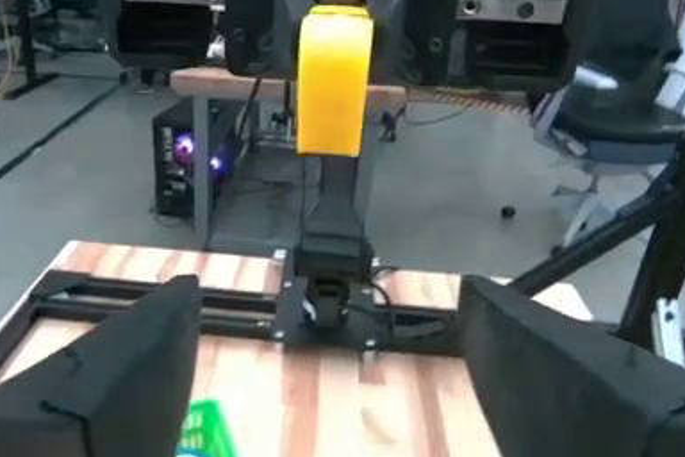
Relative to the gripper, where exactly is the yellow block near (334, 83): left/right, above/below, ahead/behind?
The fingertips need to go 0.3 cm to the right, 3.3 cm up and 4.9 cm forward.
